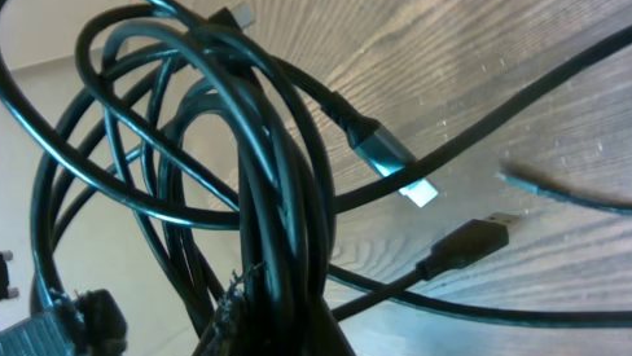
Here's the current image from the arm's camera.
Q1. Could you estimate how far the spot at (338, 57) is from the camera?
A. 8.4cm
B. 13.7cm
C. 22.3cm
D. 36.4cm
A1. D

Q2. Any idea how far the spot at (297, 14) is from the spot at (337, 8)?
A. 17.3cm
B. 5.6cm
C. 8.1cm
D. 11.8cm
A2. B

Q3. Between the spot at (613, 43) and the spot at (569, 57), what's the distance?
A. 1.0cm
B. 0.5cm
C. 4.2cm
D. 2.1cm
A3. D

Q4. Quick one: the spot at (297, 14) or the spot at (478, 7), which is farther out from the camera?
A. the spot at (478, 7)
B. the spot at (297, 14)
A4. B

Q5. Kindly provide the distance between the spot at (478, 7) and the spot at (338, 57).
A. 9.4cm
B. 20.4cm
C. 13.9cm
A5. C

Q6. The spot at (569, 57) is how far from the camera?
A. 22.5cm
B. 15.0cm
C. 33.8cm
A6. A

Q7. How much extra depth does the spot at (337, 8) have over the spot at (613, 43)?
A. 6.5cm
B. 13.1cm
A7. B

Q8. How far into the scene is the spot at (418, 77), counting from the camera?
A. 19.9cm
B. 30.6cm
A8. B

